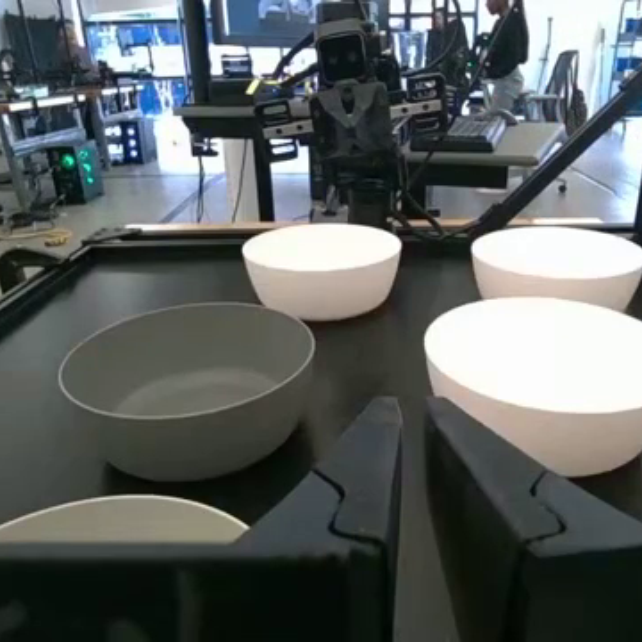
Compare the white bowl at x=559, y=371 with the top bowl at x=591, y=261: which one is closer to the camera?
white bowl
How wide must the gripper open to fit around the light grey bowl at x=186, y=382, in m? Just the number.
0.134
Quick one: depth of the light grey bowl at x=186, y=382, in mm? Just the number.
435
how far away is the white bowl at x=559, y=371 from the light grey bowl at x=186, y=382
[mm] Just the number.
278
